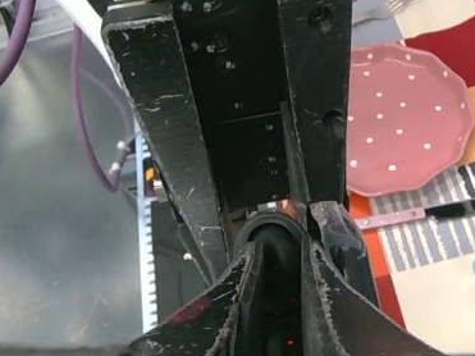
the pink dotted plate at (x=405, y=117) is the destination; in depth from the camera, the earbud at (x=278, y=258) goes farther
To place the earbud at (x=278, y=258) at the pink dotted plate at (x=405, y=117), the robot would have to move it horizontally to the right in the image.
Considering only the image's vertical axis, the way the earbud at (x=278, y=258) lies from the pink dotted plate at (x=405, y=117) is down.
